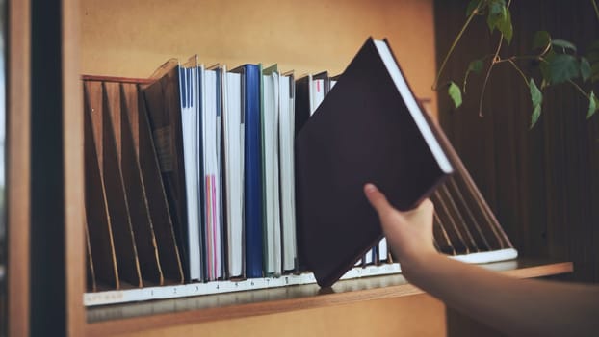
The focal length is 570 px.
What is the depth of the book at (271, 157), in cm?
84.3
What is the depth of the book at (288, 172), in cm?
85.7
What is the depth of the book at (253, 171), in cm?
83.2
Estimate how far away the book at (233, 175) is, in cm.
81.8
